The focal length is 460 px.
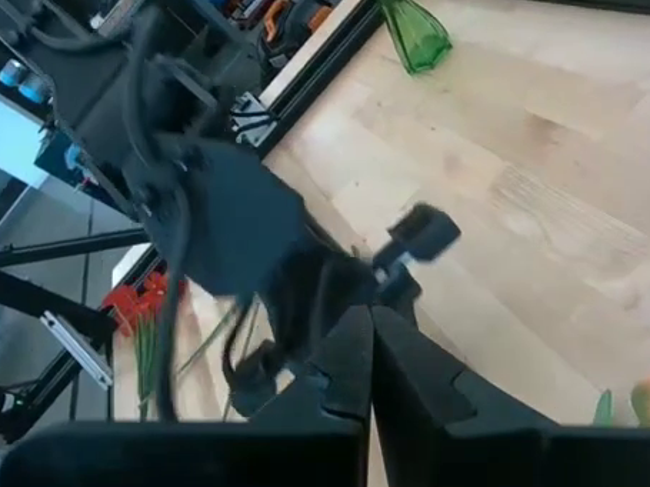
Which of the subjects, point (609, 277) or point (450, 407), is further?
point (609, 277)

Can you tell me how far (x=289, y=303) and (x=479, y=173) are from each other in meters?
0.250

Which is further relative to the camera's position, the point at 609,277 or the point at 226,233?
the point at 609,277

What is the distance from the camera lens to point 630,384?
0.260 metres

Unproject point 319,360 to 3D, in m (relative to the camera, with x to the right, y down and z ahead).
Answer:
(-0.001, 0.019, 0.075)

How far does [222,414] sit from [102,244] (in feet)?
1.144

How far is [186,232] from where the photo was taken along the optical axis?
201 millimetres

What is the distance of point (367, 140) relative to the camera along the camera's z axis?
55.3 cm

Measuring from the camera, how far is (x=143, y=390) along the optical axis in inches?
23.38

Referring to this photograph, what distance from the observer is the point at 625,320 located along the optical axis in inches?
10.96

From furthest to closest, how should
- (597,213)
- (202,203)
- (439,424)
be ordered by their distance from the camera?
(597,213) → (202,203) → (439,424)

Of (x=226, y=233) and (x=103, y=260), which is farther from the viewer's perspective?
(x=103, y=260)

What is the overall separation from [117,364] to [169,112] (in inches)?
22.25

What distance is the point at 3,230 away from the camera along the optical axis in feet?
16.015

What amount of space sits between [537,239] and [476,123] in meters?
0.153

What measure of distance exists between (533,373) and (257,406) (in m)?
0.180

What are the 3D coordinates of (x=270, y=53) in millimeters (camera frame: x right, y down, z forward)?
(-220, -770, 1866)

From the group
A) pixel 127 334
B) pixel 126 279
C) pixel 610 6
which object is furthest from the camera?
pixel 126 279

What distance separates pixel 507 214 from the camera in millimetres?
371

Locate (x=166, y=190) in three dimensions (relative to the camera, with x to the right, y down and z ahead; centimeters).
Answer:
(-6.9, -2.3, 20.2)

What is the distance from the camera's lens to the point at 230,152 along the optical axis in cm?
20.0

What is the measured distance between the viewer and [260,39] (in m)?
1.905

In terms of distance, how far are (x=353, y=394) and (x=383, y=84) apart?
0.575 metres
